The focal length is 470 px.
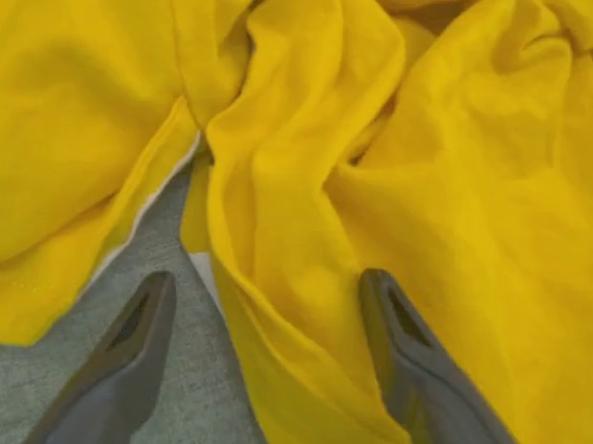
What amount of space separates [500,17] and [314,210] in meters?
0.084

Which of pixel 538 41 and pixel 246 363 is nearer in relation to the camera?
pixel 246 363

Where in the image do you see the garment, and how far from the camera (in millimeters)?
(502, 213), 141 millimeters

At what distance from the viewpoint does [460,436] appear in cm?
6.5

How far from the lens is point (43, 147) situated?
3.92 inches

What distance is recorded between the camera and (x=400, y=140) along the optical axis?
128mm

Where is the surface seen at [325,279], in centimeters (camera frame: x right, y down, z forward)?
(0.6, 1.3, 10.7)

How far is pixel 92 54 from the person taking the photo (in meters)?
0.103

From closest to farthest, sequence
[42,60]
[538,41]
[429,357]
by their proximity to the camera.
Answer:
1. [429,357]
2. [42,60]
3. [538,41]

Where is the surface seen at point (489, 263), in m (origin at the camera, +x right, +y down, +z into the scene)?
(0.049, 0.011, 0.124)

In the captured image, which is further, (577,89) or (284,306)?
(577,89)

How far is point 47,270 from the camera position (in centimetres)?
10.1

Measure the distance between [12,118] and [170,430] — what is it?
3.07 inches

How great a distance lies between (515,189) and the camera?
0.145 meters

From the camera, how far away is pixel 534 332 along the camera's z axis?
13.2 centimetres

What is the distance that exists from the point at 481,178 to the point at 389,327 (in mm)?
72

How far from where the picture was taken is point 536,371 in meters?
0.129
